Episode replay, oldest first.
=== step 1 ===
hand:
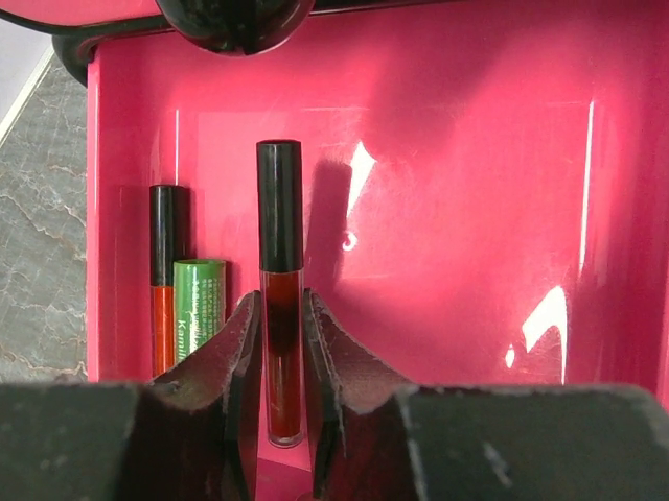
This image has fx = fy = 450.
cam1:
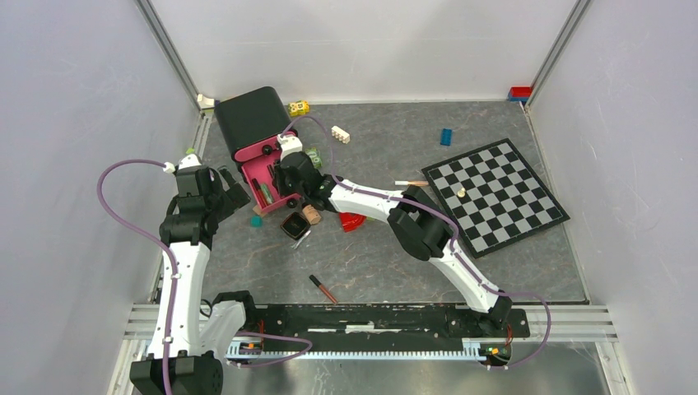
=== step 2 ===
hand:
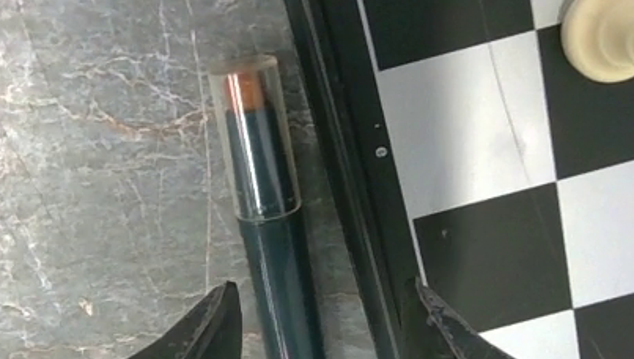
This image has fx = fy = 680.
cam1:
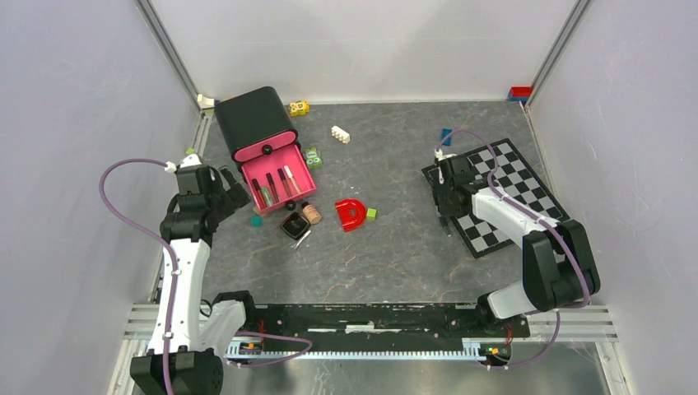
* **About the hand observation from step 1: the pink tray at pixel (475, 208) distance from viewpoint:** 0.142 metres.
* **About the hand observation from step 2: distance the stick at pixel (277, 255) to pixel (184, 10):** 0.062 metres.
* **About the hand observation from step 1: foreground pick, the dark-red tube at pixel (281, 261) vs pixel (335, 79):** The dark-red tube at pixel (281, 261).
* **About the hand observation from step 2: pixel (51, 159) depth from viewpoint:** 0.171 metres.
